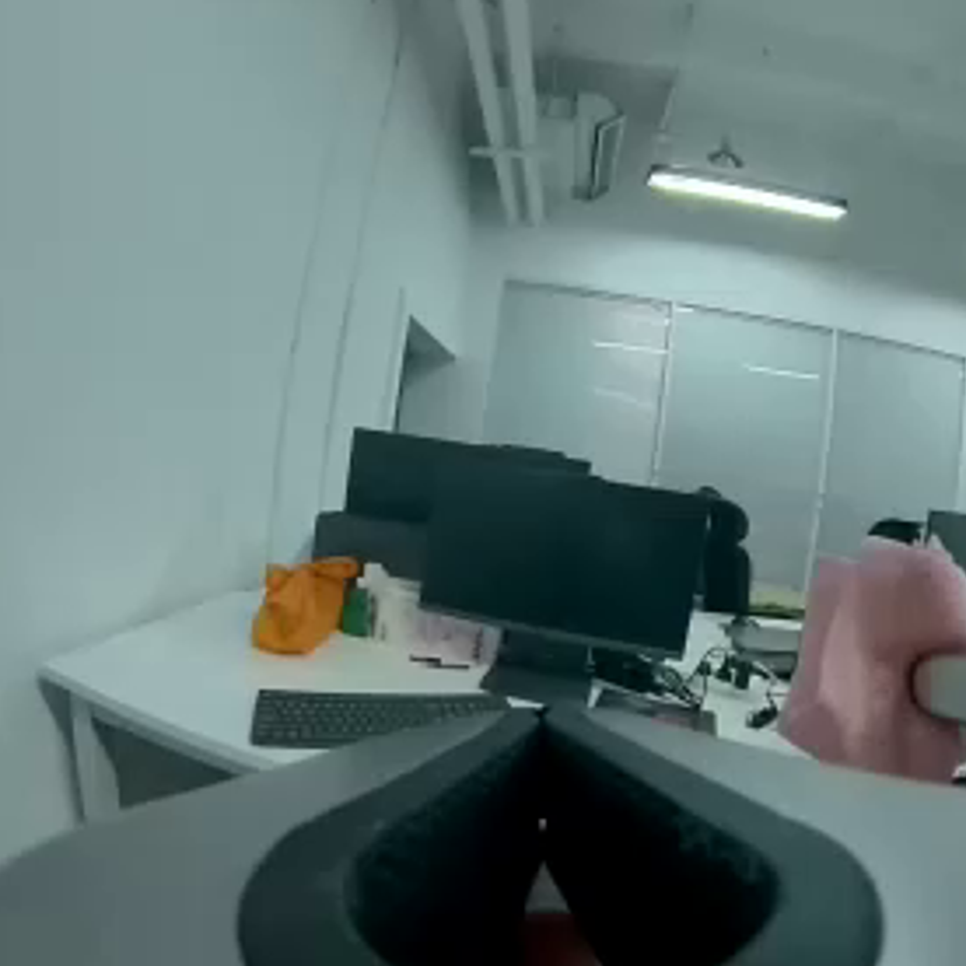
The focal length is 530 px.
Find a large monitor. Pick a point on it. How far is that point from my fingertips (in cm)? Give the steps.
Where the fingertips would meet: at (571, 699), depth ≈ 11.0 cm
Large monitor: at (589, 561), depth ≈ 100.7 cm
Forward = object depth - fingertip depth = 100.7 - 11.0 = 89.7 cm
Right of the fingertips ≈ 9.8 cm
Down from the fingertips ≈ 15.1 cm
Straight-line distance = sqrt(forward^2 + right^2 + down^2) = sqrt(89.7^2 + 9.8^2 + 15.1^2) = 91.5 cm
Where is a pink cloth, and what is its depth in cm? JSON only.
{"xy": [894, 607], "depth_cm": 18.3}
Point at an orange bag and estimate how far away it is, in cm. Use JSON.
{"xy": [302, 610], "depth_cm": 97.6}
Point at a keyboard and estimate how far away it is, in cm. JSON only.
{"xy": [285, 719], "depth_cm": 70.2}
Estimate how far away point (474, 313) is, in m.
3.675
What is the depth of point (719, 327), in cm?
360.8
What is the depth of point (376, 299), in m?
2.055
